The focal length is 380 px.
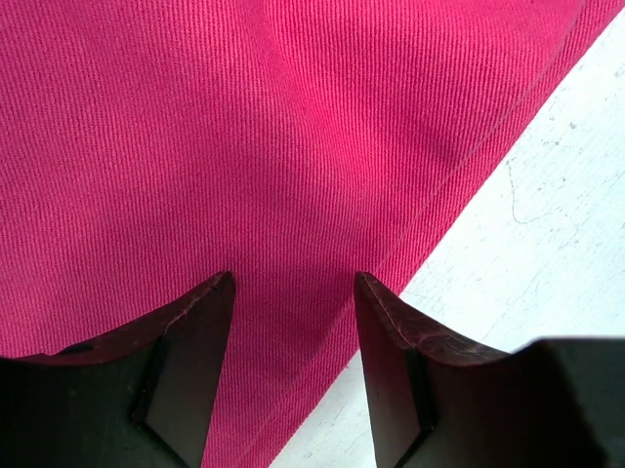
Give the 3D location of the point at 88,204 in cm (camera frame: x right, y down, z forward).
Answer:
(-7.4, -1.1, 13.0)

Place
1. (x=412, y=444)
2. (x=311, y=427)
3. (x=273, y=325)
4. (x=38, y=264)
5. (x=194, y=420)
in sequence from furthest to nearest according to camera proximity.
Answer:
(x=311, y=427) > (x=273, y=325) > (x=38, y=264) > (x=194, y=420) > (x=412, y=444)

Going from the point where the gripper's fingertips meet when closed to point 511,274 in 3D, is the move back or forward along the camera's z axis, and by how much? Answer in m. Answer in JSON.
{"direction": "forward", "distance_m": 0.036}

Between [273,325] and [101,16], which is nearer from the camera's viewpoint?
[101,16]

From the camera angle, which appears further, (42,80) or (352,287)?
(352,287)

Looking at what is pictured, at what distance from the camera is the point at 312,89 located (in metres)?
0.132

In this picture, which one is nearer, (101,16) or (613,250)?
(101,16)

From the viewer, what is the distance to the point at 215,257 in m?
0.147

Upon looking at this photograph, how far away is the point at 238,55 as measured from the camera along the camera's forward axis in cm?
11.7

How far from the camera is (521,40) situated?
4.85 inches

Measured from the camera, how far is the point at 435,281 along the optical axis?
176mm

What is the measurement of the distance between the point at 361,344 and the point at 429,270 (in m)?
0.066

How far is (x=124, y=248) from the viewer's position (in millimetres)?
138

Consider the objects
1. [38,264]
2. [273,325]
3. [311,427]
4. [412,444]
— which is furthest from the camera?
[311,427]

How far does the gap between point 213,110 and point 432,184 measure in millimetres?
83

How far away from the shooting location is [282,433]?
176 mm

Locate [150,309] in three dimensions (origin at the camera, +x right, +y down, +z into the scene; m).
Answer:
(-0.060, 0.028, 0.148)

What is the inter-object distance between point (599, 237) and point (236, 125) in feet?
0.608

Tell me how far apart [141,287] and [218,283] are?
1.40 inches

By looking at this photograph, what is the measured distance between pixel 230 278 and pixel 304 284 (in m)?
0.030

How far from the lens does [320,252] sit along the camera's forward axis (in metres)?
0.154

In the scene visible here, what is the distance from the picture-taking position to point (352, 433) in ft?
0.642

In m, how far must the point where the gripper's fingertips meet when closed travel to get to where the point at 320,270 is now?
0.014

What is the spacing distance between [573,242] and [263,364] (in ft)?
0.528

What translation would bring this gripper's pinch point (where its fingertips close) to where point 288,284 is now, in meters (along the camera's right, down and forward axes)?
(-0.001, 0.002, 0.006)

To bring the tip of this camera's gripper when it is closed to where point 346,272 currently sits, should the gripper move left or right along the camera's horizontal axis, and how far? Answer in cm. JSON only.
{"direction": "right", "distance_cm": 2.2}

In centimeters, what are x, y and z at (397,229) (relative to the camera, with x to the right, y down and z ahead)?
(3.7, -0.3, 15.3)
